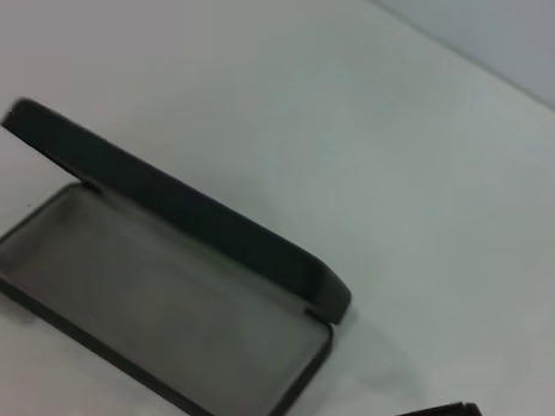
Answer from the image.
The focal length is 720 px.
**Question:** The case — real length? (in centimeters) Leave out the unit.
**Answer:** 15.7

**Question:** If I'm looking through this camera, how far away is the case? (in centimeters) Leave out the unit.
**Answer:** 32.8

